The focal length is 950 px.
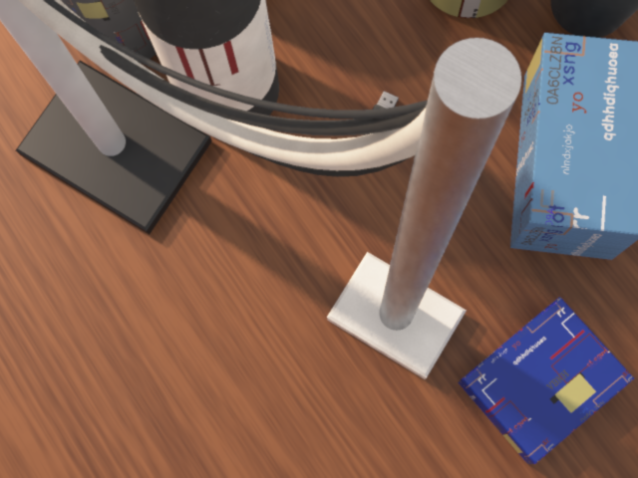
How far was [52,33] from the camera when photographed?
507 mm

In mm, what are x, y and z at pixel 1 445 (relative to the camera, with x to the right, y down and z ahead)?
(-219, 143, 645)

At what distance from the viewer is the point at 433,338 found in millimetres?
641

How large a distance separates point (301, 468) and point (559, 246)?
230mm

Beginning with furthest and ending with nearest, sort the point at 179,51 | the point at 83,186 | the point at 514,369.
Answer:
the point at 83,186 > the point at 514,369 > the point at 179,51

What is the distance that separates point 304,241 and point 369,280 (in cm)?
5.7

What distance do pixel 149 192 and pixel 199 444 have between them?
0.180m

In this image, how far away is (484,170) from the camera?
68.3 cm

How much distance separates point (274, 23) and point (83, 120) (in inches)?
7.16

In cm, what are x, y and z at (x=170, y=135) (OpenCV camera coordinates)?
(-10.7, -7.5, 68.0)

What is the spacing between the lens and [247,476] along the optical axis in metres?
0.637

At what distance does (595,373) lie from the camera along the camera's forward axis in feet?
2.038

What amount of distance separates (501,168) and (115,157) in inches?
10.95

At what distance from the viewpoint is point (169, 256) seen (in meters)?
0.674

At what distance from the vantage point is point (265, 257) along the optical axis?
67.2cm

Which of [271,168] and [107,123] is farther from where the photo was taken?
[271,168]

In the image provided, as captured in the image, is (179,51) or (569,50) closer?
(179,51)

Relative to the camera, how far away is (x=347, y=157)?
371mm

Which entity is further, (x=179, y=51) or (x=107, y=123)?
(x=107, y=123)

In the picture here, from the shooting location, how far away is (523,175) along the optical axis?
0.646 m

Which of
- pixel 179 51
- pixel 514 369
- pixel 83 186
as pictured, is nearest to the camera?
pixel 179 51

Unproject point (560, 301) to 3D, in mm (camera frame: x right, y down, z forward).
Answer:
(160, 41, 633)

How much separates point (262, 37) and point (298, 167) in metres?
0.175
